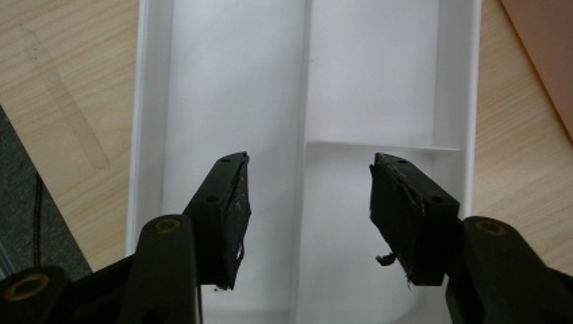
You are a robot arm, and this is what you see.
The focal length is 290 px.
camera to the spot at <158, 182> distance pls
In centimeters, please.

About 16.0 cm from the camera.

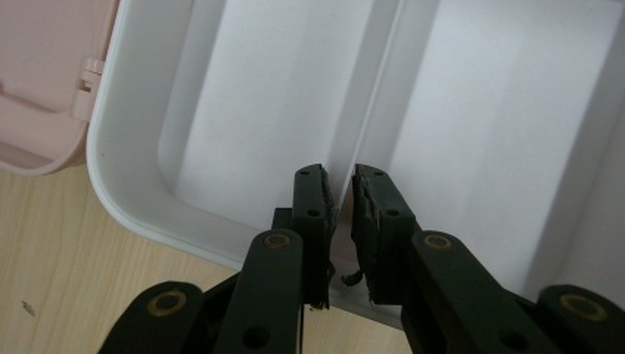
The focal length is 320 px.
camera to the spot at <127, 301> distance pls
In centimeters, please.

About 24.4 cm from the camera.

